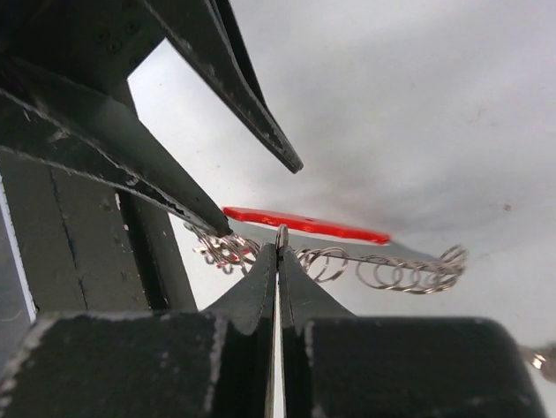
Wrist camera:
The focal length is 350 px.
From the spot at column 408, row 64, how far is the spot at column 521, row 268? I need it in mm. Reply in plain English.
164 mm
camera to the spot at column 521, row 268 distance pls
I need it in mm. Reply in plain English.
Looks like 231 mm.
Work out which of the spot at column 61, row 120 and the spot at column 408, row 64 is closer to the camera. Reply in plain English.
Should be the spot at column 61, row 120.
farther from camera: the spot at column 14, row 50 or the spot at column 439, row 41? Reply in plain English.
It would be the spot at column 439, row 41.
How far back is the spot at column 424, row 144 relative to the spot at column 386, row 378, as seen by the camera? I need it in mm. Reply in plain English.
The spot at column 424, row 144 sits 218 mm further back.
